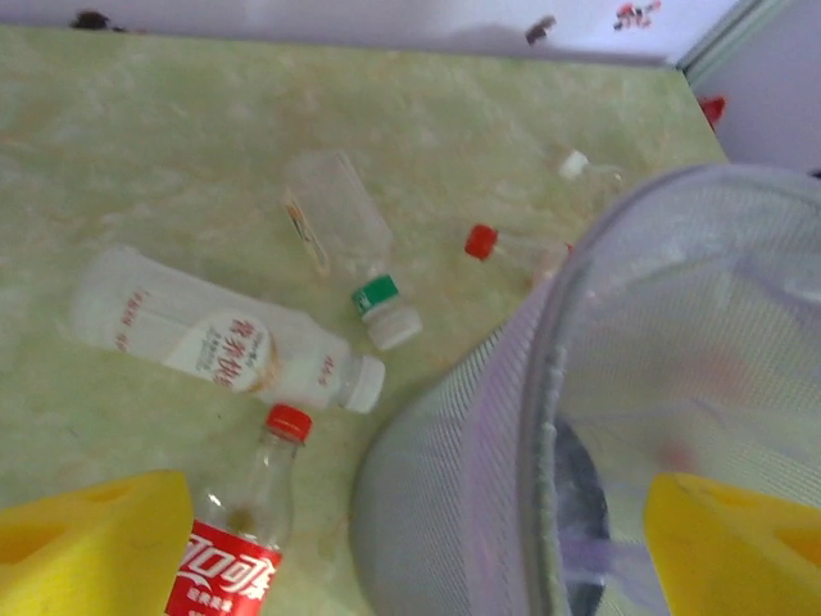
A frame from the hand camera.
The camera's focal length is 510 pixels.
Query: If the white-labelled bottle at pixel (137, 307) stays put, which way does the red cap at pixel (286, 420) go to reach it, right or left?
Result: left
Query: In the image, going from the white-labelled bottle to the red cap at pixel (286, 420), is the direction up or down?
Result: down
